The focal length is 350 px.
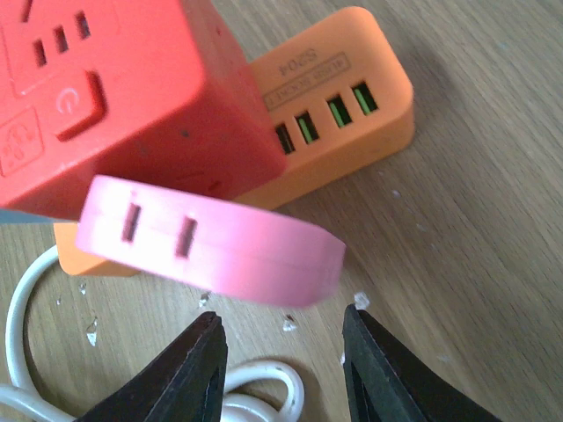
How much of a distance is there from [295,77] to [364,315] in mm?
86

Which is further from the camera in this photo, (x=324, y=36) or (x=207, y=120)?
(x=324, y=36)

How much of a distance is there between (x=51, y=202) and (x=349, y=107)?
0.091m

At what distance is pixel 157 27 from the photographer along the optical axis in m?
0.069

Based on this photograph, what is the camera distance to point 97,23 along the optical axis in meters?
0.074

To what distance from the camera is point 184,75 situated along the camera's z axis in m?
0.065

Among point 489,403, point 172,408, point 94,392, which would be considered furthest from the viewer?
point 94,392

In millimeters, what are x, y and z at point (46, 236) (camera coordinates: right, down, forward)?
(-137, 14, 197)

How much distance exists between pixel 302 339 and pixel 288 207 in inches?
2.19

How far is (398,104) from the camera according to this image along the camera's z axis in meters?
0.112

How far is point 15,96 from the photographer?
7.8cm

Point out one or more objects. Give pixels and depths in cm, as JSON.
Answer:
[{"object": "pink plug", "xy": [211, 242], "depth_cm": 5.9}, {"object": "red socket cube", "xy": [114, 97], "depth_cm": 6.9}, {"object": "orange USB strip", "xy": [333, 114], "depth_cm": 12.0}]

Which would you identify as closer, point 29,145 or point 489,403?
point 29,145

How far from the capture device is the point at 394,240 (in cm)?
13.6

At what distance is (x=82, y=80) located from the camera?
71mm

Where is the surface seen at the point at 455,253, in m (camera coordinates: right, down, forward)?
(0.065, 0.015, 0.128)

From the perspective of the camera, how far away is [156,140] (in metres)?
0.072

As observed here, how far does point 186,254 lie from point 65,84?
4.7 cm
